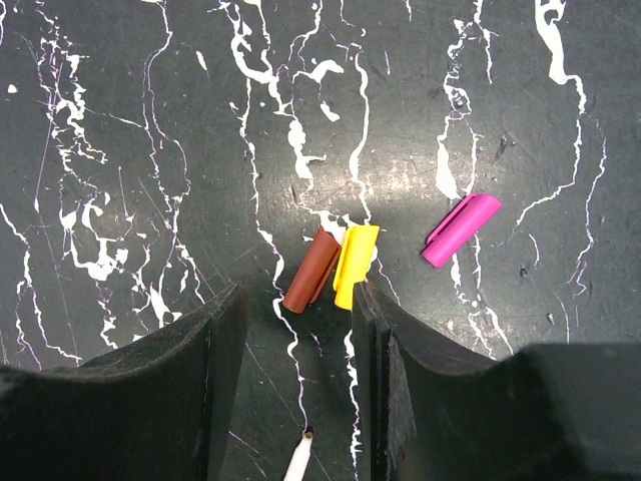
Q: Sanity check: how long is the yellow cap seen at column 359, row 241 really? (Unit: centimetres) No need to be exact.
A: 4 centimeters
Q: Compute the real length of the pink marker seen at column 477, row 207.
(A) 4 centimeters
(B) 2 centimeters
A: A
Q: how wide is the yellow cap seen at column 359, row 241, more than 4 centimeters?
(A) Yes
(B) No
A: B
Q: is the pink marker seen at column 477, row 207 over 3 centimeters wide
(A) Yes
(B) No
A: B
